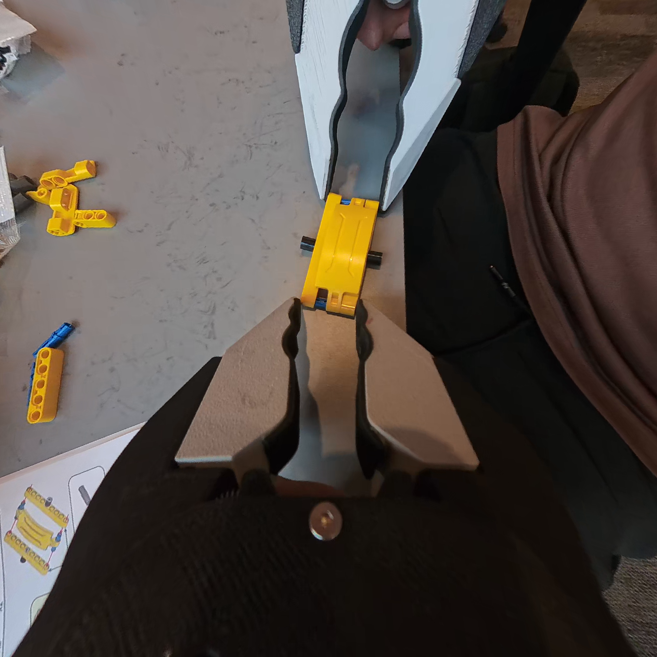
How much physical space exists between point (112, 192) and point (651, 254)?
341mm

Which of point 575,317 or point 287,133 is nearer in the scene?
point 287,133

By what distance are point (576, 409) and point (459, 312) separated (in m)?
0.12

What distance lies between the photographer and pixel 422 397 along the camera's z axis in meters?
0.08

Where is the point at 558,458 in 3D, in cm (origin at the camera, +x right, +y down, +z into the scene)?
(17.9, 10.1, 21.4)

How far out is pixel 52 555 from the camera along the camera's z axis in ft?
0.43

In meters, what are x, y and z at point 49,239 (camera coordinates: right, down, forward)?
(-0.179, -0.057, 0.177)

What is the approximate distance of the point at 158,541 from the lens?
0.155 feet

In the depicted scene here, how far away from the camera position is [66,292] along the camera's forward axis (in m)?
0.17

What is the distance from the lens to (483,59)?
0.50 m

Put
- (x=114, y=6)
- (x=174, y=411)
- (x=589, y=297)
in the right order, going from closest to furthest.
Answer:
(x=174, y=411) → (x=589, y=297) → (x=114, y=6)

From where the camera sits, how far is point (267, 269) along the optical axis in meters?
0.16

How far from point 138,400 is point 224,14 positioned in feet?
0.96

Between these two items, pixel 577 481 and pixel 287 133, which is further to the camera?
pixel 577 481

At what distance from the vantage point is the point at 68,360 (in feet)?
0.52

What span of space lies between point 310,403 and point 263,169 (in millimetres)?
151

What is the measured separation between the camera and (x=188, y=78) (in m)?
0.20
